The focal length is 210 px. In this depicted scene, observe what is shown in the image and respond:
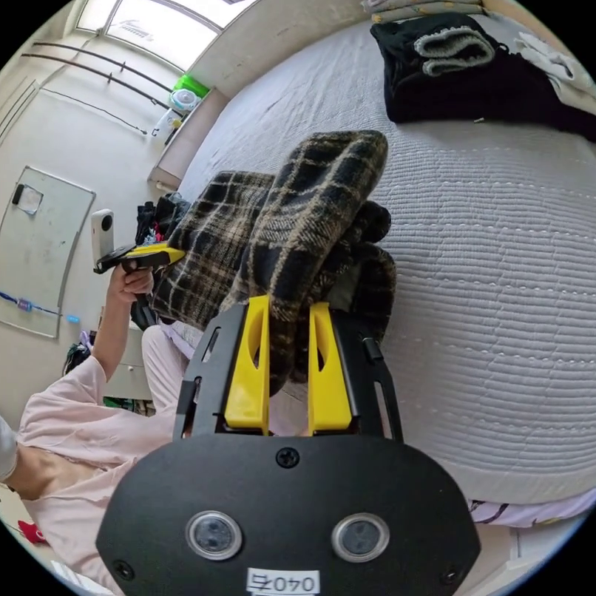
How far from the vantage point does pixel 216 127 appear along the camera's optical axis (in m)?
1.172

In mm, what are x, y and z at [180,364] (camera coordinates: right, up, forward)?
(-407, -233, 625)

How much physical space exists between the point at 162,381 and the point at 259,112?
1.111 m

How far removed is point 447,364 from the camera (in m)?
0.159

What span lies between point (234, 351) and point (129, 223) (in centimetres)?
187.2

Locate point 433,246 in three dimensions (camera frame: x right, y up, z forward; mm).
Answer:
(141, 53, 185)

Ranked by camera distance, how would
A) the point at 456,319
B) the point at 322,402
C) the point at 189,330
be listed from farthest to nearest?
the point at 189,330 → the point at 456,319 → the point at 322,402

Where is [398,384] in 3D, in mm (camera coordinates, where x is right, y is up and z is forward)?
(97, -82, 176)

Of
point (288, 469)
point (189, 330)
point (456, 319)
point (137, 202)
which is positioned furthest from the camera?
point (137, 202)

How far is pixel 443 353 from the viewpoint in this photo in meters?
0.164

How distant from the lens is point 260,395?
66mm

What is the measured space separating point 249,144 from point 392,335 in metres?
0.755

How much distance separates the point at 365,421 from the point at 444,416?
0.162 metres

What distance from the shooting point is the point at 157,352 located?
579 mm

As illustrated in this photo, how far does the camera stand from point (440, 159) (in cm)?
19.6

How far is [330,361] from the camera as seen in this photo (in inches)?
3.10

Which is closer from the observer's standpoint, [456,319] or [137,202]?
[456,319]

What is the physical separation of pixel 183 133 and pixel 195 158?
377 mm

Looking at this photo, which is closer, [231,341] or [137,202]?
[231,341]

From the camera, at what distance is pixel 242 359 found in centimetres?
7.7

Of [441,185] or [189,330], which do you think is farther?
[189,330]

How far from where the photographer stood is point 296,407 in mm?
232

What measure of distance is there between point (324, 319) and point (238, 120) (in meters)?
1.277
